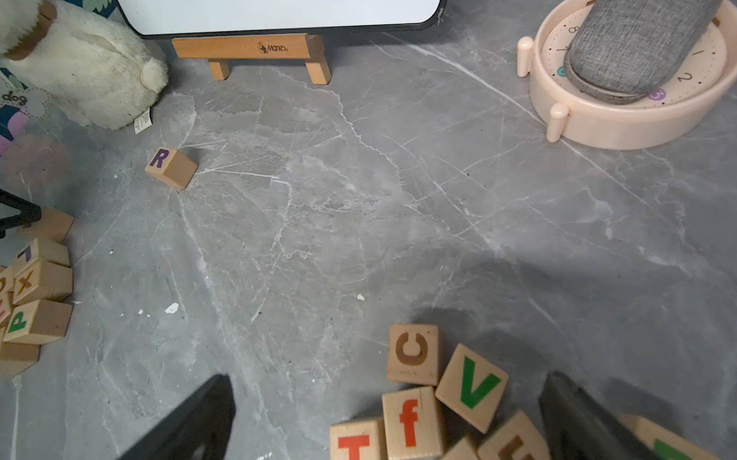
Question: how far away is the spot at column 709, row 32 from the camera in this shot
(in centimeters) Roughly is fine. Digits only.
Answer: 21

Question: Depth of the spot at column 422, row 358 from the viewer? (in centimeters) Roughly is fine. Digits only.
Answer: 19

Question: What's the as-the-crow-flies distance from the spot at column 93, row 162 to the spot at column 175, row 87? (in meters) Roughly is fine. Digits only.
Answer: 0.14

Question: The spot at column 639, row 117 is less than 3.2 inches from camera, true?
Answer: no

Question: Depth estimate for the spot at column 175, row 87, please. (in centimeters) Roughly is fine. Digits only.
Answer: 44

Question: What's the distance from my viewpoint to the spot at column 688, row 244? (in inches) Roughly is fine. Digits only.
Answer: 8

